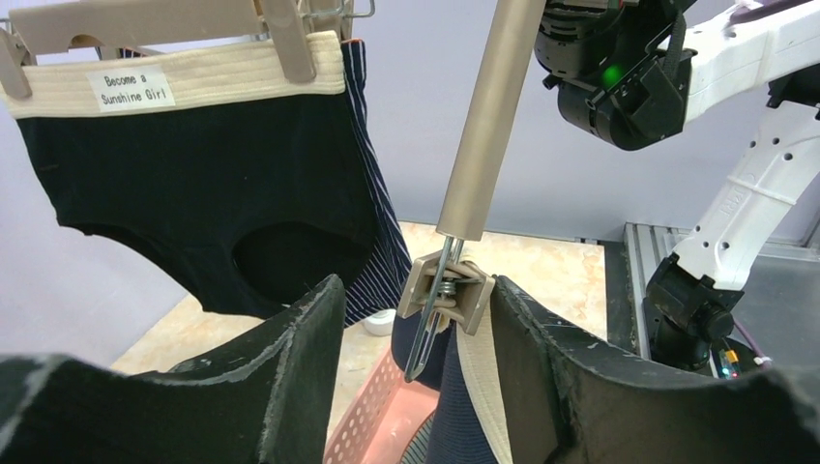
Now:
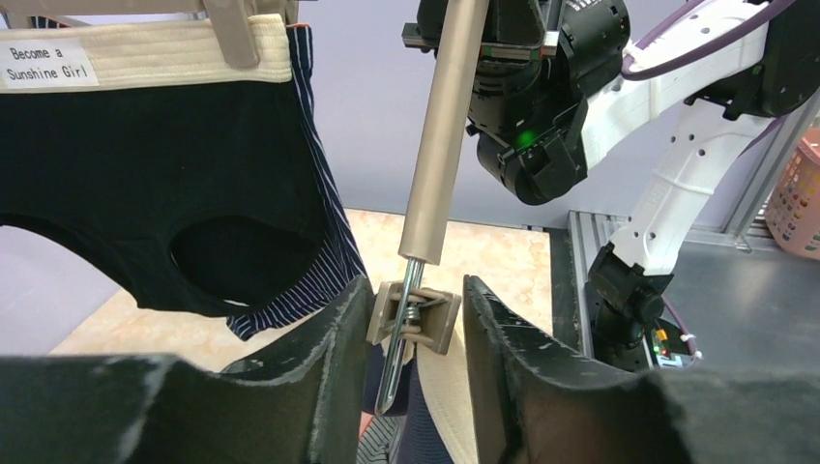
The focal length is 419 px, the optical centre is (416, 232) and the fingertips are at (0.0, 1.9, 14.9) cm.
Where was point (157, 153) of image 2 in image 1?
[223, 165]
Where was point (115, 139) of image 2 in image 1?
[187, 153]
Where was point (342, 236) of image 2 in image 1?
[394, 240]
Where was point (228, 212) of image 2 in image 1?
[286, 218]
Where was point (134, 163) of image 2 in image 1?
[203, 175]
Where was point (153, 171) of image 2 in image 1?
[219, 182]
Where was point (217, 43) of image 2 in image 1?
[278, 61]
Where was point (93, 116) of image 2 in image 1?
[169, 133]
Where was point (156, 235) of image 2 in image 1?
[220, 242]
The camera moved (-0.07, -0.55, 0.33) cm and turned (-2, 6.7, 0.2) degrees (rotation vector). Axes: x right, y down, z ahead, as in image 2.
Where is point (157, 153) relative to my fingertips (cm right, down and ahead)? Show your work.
Same point in image 1: (223, 165)
Lens distortion: small
Corrected for the turn = (223, 165) rotated by (2, -6.7, -0.2) degrees = (158, 146)
Parallax in y = 146 - 153 = -7 px, too small to triangulate
Estimated depth ~ 27.9 cm
Right of the camera ~ -17.5 cm
Down from the camera ~ -5.3 cm
Offset = (right, down, depth) - fingertips = (-17.5, -5.3, 27.9) - (0.0, 1.9, 14.9) = (-17.5, -7.2, 13.0) cm
Is that point where the fingertips would close? no
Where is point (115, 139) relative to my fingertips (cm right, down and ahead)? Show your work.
Same point in image 1: (187, 153)
Lens distortion: small
Corrected for the turn = (187, 153) rotated by (2, -6.7, -0.2) degrees = (116, 132)
Parallax in y = 132 - 139 = -7 px, too small to triangulate
Estimated depth ~ 27.7 cm
Right of the camera ~ -20.2 cm
Down from the camera ~ -6.2 cm
Offset = (right, down, depth) - fingertips = (-20.2, -6.2, 27.7) - (0.0, 1.9, 14.9) = (-20.2, -8.1, 12.8) cm
Is that point where the fingertips would close? no
